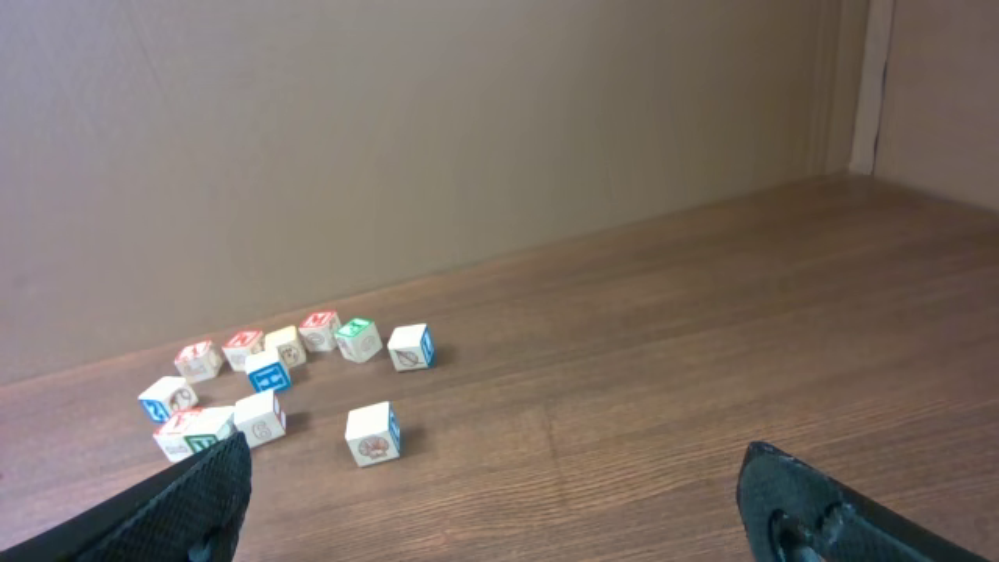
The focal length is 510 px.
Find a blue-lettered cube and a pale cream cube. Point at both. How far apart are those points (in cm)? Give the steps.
Blue-lettered cube: at (411, 342), depth ≈ 44.4 cm
Pale cream cube: at (258, 419), depth ≈ 39.5 cm
Gap in the image plane ≈ 12.4 cm
Depth gap = 44.4 − 39.5 = 4.9 cm
Total distance = √(gap in the image plane² + depth gap²) = √(12.4² + 4.9²) = 13.3 cm
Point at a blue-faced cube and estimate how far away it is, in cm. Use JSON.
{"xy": [167, 397], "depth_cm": 45.4}
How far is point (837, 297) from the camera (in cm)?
42.0
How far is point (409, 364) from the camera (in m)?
0.451
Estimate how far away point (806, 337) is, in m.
0.382
